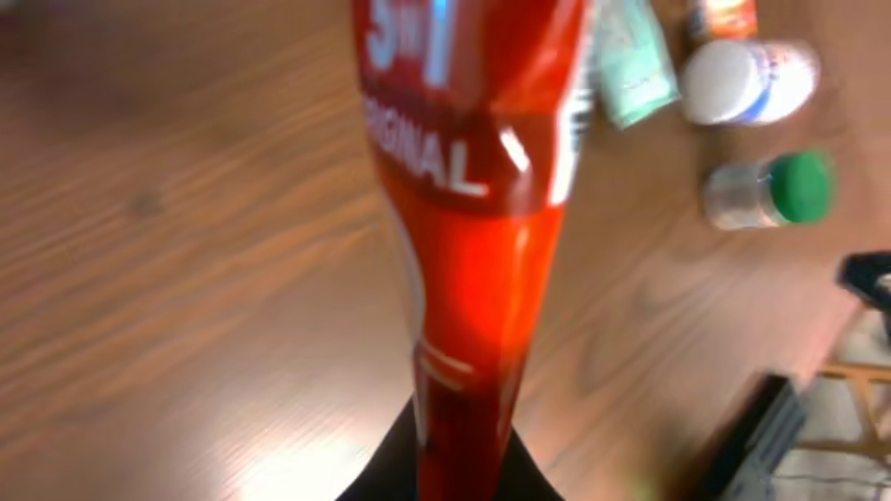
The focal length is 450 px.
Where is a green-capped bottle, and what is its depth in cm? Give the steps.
Location: (769, 191)
Edge pixels: (765, 160), (771, 228)
Size in pixels = √((771 - 765)² + (228 - 160)²) = 68 px
Real size ≈ 6.4 cm
Distance = focal length × real size / size in pixels = 450 × 6.4 / 68 = 42.4 cm
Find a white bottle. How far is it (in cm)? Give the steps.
Location: (752, 75)
Edge pixels: (750, 41), (750, 124)
Size in pixels = 124 - 41 = 83 px
Real size ≈ 7.4 cm
Distance = focal length × real size / size in pixels = 450 × 7.4 / 83 = 40.1 cm
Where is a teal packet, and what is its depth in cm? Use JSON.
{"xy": [634, 63], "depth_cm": 39.3}
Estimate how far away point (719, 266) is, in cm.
47.4
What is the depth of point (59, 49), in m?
0.24
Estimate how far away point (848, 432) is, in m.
1.76
